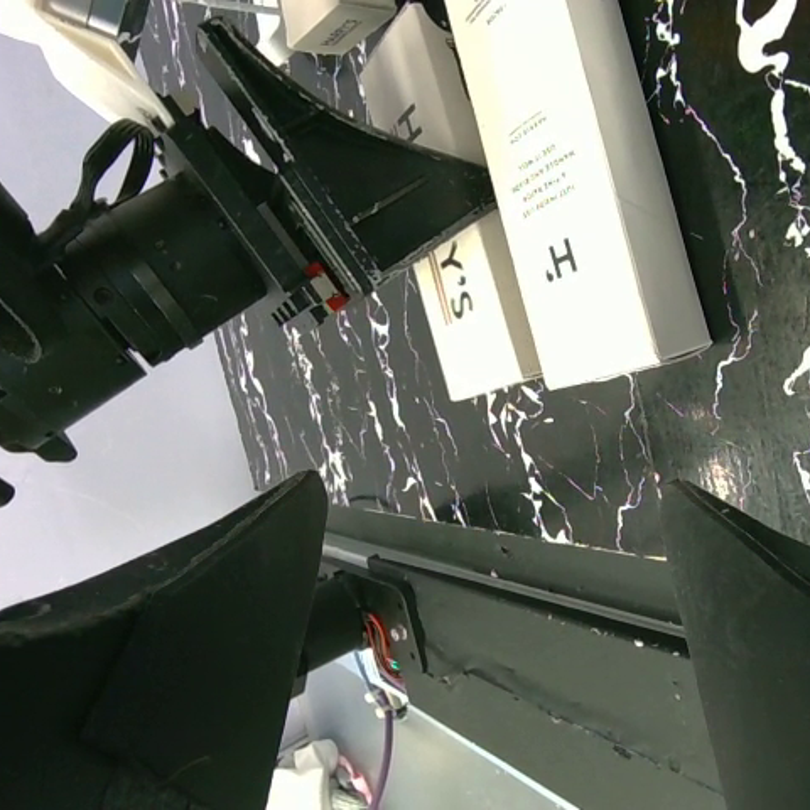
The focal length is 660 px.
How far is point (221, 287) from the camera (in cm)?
24.6
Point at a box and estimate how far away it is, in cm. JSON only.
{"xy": [586, 210], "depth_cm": 22.3}
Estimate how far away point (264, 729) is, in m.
0.113
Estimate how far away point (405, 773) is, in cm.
58.3
